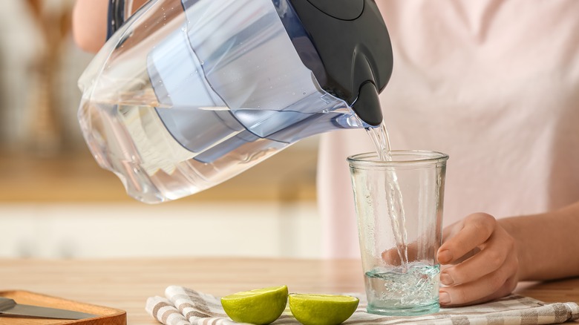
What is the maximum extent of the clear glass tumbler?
Probably 13.5cm.
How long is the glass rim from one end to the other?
8.4cm.
